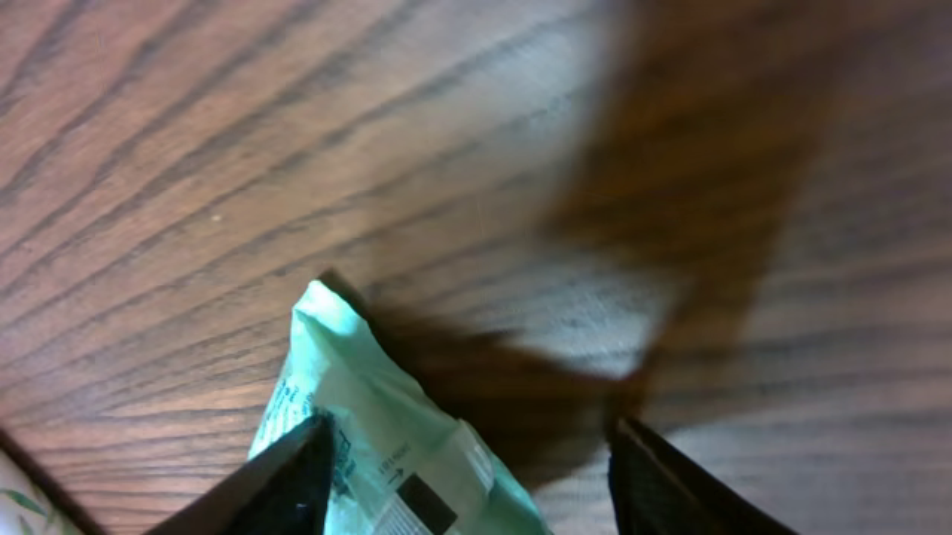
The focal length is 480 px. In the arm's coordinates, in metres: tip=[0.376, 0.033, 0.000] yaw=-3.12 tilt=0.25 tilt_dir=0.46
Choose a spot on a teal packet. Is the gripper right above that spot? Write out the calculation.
Teal packet: pixel (424, 483)
Where the gripper would land: (470, 442)
Error right in the picture ≈ -0.006 m
Error up in the picture ≈ -0.003 m
Picture right, in the arm's axes = (cos(yaw), sin(yaw)) = (cos(-3.12), sin(-3.12)) = (-1.000, -0.022)
Picture up, in the arm's axes = (-sin(yaw), cos(yaw)) = (0.022, -1.000)
Move = error right × picture right + error up × picture up = -0.006 × (-1.000, -0.022) + (-0.003) × (0.022, -1.000) = (0.006, 0.003) m
New position = tip + move = (0.376, 0.033) + (0.006, 0.003) = (0.382, 0.036) m
Distance to move = √(0.006² + 0.003²) = 0.007 m
Lined up (within 0.02 m)? 0.007 < 0.02, so yes
